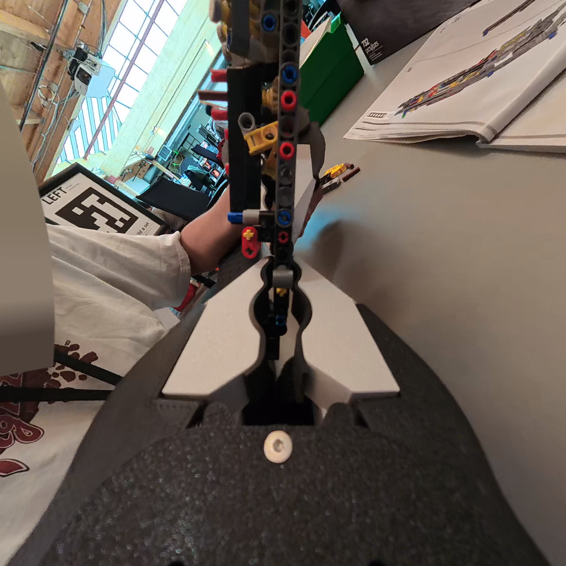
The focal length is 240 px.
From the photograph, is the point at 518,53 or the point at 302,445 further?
the point at 518,53

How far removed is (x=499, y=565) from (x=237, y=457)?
0.045m

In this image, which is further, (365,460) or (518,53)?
(518,53)

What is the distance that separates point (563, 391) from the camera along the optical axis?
9.2 centimetres

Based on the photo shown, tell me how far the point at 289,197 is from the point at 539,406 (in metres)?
0.132

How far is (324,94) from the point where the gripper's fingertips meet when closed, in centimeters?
50.7

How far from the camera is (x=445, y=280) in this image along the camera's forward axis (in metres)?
0.147

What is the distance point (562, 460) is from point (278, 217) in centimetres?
13.9

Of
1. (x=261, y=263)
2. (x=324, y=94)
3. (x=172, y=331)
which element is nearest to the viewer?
(x=172, y=331)

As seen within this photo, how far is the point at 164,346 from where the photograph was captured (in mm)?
77

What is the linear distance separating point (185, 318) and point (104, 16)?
573.8 centimetres

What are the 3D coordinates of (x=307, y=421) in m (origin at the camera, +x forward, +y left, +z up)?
(0.165, -0.017, -0.096)

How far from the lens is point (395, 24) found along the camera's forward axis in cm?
37.5

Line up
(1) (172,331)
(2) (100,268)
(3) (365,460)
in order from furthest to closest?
(2) (100,268) > (1) (172,331) > (3) (365,460)

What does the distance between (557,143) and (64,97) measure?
5.891 m

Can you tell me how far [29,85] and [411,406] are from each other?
6.033 m

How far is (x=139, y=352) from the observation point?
30.1 cm

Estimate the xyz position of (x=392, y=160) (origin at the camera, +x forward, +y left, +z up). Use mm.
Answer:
(256, -118, 132)

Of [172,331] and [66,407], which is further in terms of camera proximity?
[66,407]

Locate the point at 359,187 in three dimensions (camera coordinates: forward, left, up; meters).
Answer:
(0.277, -0.090, 0.111)

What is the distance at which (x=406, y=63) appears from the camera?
0.357 m

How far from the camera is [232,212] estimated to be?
121 millimetres

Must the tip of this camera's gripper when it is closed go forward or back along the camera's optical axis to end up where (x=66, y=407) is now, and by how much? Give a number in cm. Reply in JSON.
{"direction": "forward", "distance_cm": 6.9}

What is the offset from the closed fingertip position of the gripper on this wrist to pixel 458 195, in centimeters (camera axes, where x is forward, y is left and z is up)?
(2.0, -12.8, 4.8)

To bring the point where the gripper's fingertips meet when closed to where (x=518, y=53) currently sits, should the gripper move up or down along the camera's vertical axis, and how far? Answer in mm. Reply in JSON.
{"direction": "up", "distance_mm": 159}

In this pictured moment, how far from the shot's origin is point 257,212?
12.0 centimetres

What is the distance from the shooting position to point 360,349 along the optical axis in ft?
0.248
